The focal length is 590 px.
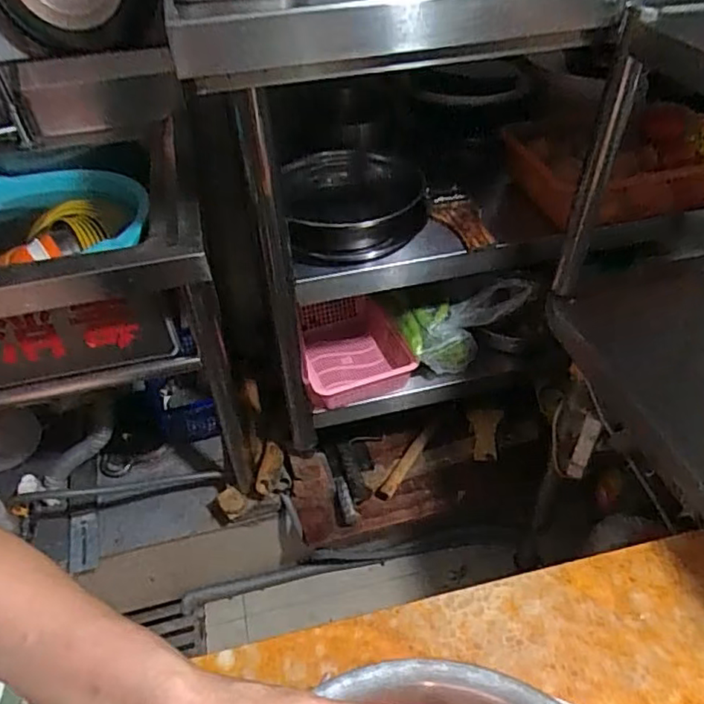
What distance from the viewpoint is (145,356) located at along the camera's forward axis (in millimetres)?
909

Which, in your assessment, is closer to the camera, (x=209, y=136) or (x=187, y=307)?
(x=187, y=307)

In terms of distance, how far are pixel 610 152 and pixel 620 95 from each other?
81mm

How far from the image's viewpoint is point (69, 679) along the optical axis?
0.981 ft

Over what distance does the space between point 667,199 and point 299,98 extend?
643 mm

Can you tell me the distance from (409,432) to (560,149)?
0.652m

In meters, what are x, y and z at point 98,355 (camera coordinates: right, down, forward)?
(-0.377, 0.005, 0.883)

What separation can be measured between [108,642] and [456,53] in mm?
603

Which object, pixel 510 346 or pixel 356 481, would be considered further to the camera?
pixel 356 481

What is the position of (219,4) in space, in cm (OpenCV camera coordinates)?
(-12.3, -32.3, 55.2)

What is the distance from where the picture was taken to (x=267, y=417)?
1402 millimetres

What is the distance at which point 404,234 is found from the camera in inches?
34.06

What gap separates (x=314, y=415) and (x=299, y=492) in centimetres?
19.6

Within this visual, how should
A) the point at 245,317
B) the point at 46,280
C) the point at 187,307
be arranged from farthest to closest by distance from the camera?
the point at 245,317
the point at 187,307
the point at 46,280

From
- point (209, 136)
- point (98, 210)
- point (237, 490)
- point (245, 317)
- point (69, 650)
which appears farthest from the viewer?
point (245, 317)

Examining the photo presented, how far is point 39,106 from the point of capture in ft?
3.291

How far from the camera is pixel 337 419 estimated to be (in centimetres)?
107.8

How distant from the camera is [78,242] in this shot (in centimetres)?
90.4

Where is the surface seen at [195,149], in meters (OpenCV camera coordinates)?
(-0.287, -0.370, 1.087)

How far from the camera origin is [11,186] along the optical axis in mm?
952

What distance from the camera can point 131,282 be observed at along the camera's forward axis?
0.756m

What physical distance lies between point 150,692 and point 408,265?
2.231ft
